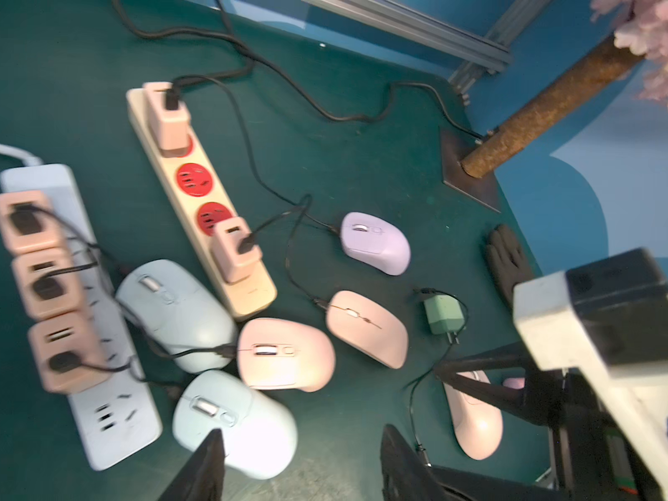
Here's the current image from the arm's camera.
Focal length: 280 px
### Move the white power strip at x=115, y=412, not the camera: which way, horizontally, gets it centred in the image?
Right

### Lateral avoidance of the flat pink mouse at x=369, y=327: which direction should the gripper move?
Left

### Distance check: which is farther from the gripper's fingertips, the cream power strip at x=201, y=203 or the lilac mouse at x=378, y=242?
The lilac mouse

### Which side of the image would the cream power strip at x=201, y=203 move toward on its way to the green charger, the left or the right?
Right

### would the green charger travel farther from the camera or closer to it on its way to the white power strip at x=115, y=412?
Closer

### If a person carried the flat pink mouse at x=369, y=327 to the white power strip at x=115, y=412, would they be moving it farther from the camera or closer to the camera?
Closer

